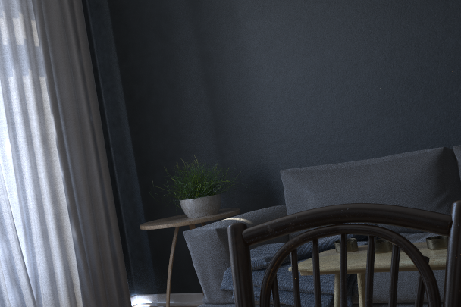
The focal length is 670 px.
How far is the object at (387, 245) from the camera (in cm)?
205.6
